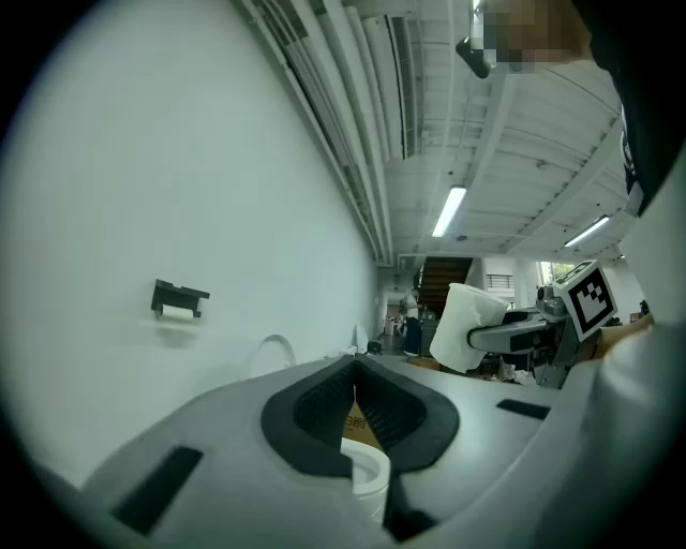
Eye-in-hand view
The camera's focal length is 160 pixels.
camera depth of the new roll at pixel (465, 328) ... 6.8 in.
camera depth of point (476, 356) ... 6.7 in.
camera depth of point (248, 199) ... 27.1 in.
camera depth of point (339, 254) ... 76.2 in.
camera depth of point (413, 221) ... 113.9 in.
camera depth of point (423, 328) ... 127.6 in.
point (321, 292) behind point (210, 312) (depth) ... 38.4 in.
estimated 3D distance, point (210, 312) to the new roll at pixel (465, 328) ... 31.6 in.
